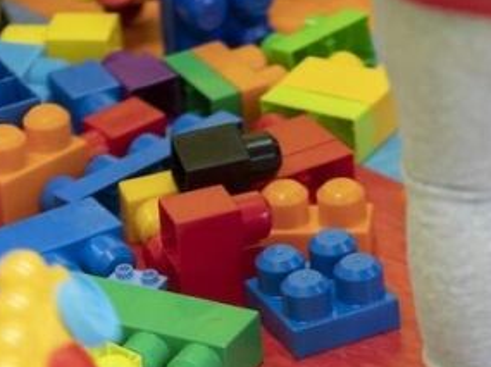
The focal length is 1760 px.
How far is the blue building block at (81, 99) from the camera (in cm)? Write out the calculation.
Edge pixels: (50, 100), (101, 63)
Real span ~ 6.0 cm
Span in pixels = sqrt((101 - 50)**2 + (100 - 63)**2) = 63 px
Distance from the camera = focal length * real span / span in pixels = 1760 * 6.0 / 63 = 167.6 cm
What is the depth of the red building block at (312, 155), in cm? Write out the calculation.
Edge pixels: (256, 124), (355, 177)
Real span ~ 9.6 cm
Span in pixels = sqrt((355 - 256)**2 + (177 - 124)**2) = 112 px
Distance from the camera = focal length * real span / span in pixels = 1760 * 9.6 / 112 = 150.9 cm
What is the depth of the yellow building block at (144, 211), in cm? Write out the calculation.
Edge pixels: (143, 175), (143, 243)
Real span ~ 5.8 cm
Span in pixels = 243 - 175 = 68 px
Distance from the camera = focal length * real span / span in pixels = 1760 * 5.8 / 68 = 150.1 cm
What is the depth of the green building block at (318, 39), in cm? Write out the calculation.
Edge pixels: (261, 42), (371, 35)
Real span ~ 10.9 cm
Span in pixels = sqrt((371 - 261)**2 + (42 - 35)**2) = 110 px
Distance from the camera = focal length * real span / span in pixels = 1760 * 10.9 / 110 = 174.4 cm
